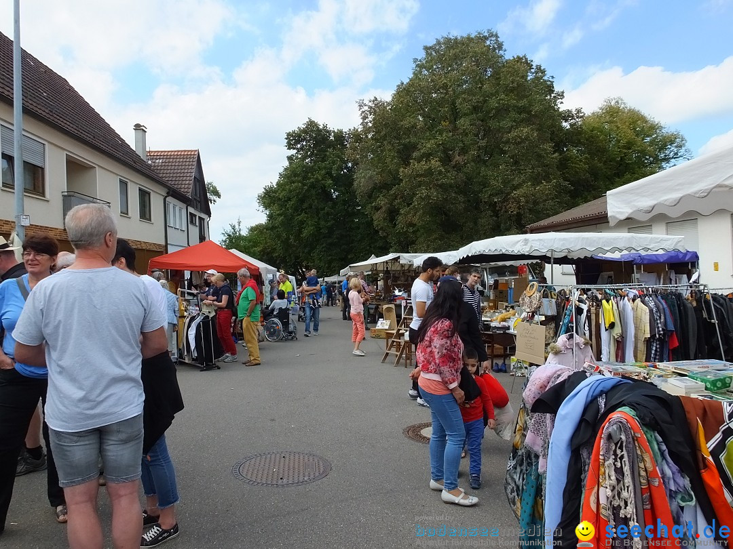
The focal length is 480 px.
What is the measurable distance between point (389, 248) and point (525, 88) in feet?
46.0

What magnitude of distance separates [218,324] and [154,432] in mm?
8037

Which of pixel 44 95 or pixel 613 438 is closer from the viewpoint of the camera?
pixel 613 438

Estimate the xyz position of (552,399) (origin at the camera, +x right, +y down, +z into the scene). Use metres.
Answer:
(0.96, 0.64, 2.45)

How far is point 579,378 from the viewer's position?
8.14 feet

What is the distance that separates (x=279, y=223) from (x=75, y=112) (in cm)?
1743

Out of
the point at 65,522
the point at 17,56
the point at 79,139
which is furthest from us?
the point at 79,139

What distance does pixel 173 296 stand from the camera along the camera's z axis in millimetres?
8047

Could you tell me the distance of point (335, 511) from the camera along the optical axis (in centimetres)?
357

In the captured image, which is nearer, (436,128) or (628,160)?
(436,128)

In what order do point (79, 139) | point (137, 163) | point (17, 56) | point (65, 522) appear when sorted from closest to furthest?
point (65, 522), point (17, 56), point (79, 139), point (137, 163)

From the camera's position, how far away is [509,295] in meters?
14.1

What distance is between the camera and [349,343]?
13.5m

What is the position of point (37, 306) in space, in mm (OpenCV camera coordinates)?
(-1532, 147, 2217)

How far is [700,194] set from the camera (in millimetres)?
3049

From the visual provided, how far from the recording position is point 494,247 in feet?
29.8

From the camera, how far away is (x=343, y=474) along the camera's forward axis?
4234 millimetres

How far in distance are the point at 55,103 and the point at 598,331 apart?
60.1 ft

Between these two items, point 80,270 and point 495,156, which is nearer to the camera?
point 80,270

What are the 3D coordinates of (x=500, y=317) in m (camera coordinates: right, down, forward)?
(2.68, 0.86, 9.50)

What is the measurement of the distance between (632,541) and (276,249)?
37793mm

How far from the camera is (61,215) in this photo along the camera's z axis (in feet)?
49.1

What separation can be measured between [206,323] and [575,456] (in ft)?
28.4
